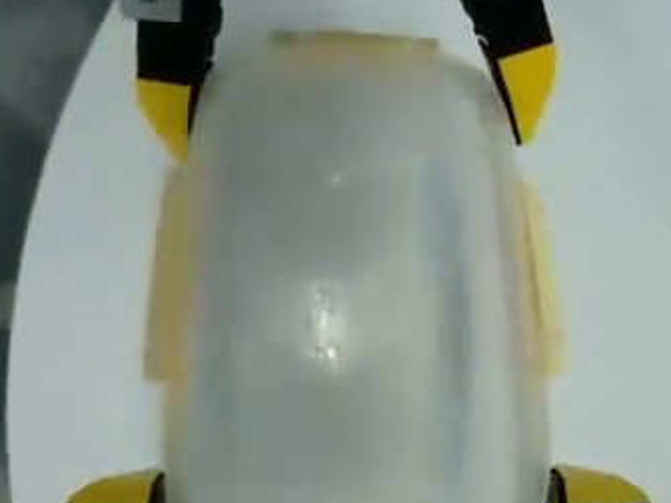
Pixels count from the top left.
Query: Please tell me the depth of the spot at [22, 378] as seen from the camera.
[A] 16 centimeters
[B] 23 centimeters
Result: [A] 16 centimeters
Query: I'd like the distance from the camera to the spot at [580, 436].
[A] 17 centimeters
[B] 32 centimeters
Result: [A] 17 centimeters
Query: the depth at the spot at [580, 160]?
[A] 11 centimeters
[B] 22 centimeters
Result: [B] 22 centimeters
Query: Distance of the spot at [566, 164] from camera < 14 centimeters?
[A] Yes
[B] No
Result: [B] No
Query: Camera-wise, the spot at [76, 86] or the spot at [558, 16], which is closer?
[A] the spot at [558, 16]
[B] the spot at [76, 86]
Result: [B] the spot at [76, 86]
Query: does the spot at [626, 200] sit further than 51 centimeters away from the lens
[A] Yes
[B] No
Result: [B] No
